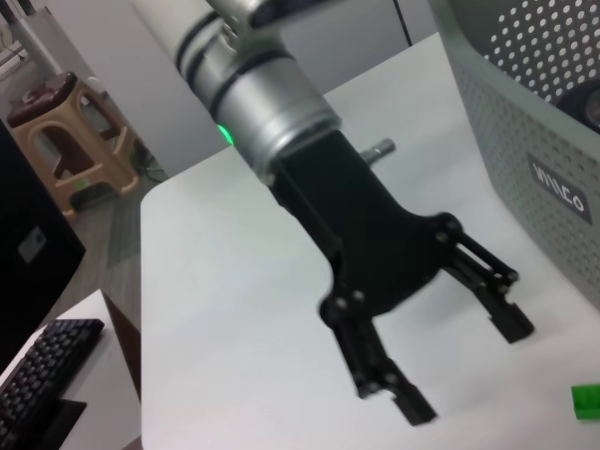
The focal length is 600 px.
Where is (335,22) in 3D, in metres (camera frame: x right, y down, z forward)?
(0.046, -0.264, 0.791)

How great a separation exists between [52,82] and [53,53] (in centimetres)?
82.5

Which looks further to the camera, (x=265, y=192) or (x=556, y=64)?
(x=265, y=192)

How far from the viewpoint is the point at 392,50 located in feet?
2.707

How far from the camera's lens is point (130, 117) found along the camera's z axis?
31.85 inches

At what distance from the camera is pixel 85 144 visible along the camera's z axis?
2394mm

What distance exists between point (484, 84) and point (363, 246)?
0.362ft

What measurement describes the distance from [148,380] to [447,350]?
0.846 ft

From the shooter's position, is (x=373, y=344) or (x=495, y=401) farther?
(x=495, y=401)

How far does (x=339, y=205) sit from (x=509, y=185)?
0.460 feet

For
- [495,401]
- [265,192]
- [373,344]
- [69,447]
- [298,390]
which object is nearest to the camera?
[373,344]

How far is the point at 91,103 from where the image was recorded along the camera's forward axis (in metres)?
2.562

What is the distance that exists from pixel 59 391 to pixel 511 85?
79.8 cm

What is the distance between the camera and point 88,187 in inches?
106.82

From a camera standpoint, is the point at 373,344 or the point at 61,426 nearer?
the point at 373,344

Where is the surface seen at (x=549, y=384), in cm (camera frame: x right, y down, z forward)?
(14.6, 9.3, 35.3)

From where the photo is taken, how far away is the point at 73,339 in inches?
36.84

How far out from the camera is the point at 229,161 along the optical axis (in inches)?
29.13

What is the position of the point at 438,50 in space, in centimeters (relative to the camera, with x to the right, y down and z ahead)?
(16.1, -20.3, 70.6)

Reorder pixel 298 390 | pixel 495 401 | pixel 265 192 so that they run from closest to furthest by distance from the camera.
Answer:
1. pixel 495 401
2. pixel 298 390
3. pixel 265 192

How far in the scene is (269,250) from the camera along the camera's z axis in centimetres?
57.0

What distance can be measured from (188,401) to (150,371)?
0.063 m

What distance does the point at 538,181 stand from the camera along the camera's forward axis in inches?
13.31
